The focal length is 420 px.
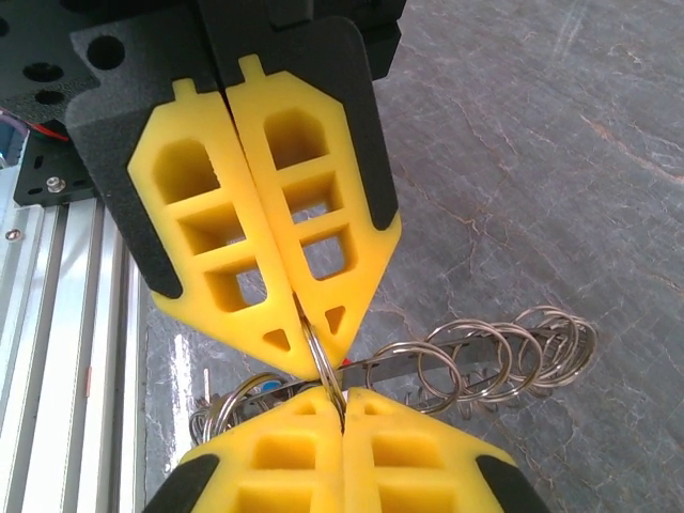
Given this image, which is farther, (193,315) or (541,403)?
(541,403)

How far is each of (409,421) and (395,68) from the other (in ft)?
1.358

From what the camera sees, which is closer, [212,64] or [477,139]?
[212,64]

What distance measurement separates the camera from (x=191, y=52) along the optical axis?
2.94 inches

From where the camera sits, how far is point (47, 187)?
336 millimetres

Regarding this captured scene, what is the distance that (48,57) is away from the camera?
0.257ft

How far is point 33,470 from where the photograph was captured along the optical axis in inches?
9.14

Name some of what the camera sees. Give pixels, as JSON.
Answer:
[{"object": "dark strip", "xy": [470, 351]}]

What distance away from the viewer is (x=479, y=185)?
1.098 ft

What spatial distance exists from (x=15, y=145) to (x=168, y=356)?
0.275 m

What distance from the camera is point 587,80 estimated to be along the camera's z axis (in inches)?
15.89

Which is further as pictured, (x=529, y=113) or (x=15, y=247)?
(x=529, y=113)

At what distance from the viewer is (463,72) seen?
417 mm

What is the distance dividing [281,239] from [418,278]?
0.215 meters

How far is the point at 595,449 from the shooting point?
8.95 inches

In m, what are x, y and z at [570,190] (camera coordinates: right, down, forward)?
(0.177, -0.049, 0.329)

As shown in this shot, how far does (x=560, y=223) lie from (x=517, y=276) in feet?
0.200

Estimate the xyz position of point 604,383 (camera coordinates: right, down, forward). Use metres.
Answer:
(0.154, 0.078, 0.247)
